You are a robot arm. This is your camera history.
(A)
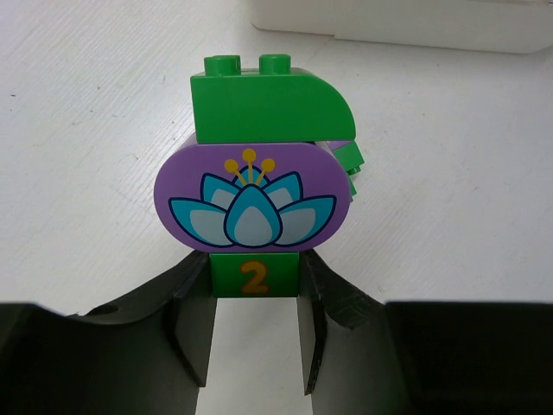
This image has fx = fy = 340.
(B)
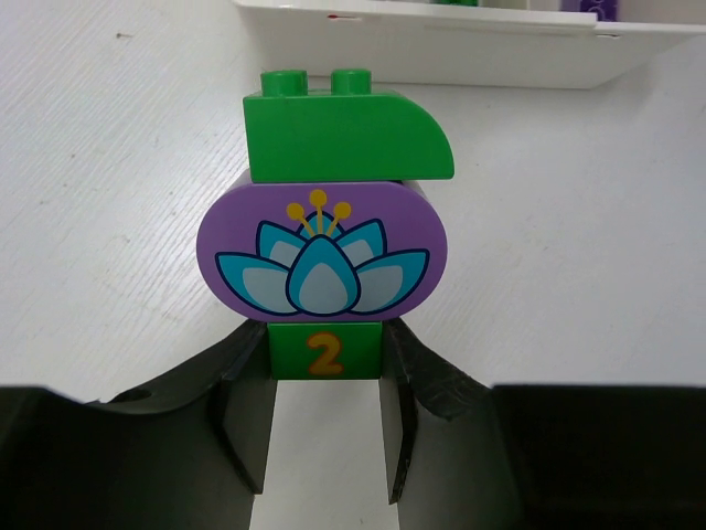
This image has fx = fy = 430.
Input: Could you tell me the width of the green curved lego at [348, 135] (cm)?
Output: 2.5
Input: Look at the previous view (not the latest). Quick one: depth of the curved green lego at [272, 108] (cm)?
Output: 10.0
